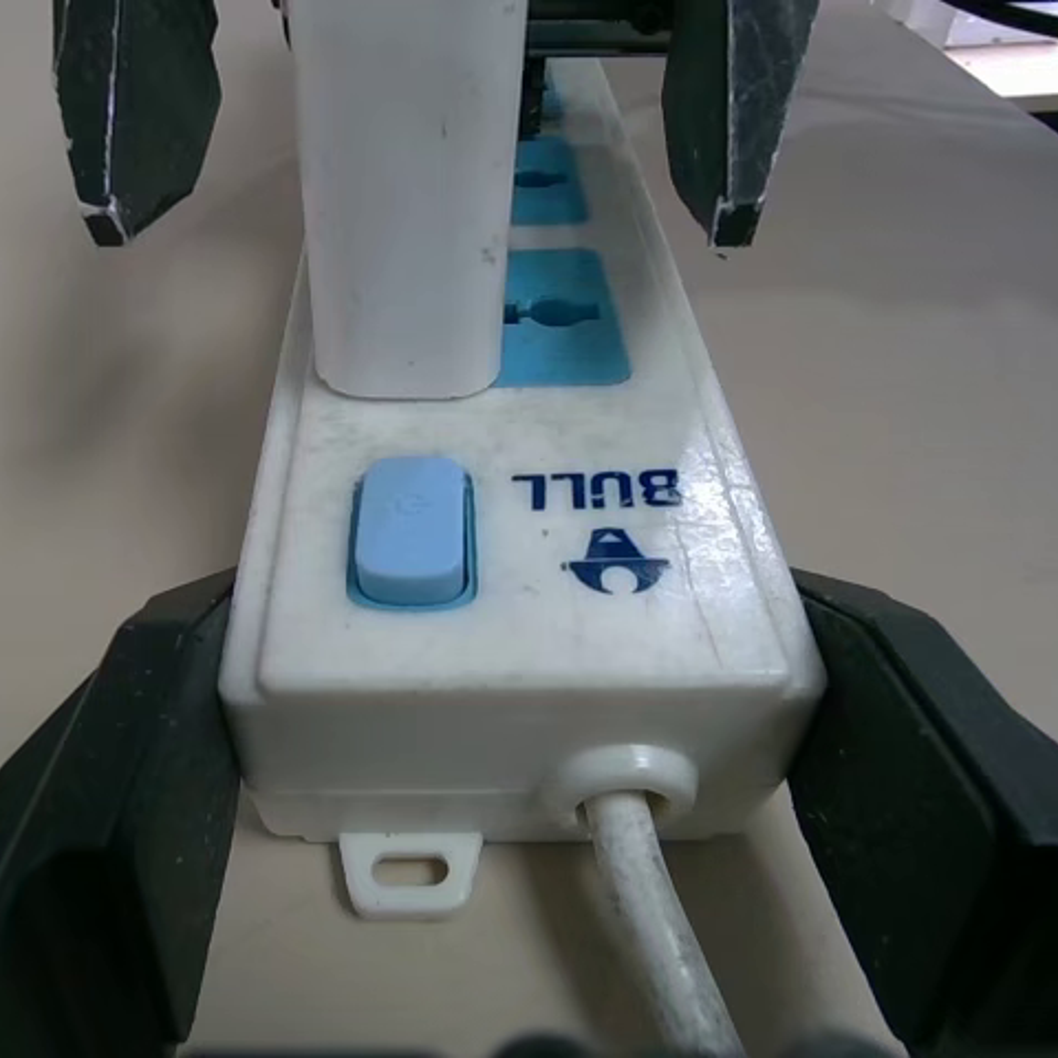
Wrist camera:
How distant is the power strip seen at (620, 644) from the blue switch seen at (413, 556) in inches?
About 0.8 in.
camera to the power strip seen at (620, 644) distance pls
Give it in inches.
About 3.2 in.
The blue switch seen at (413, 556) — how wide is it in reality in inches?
About 0.5 in.
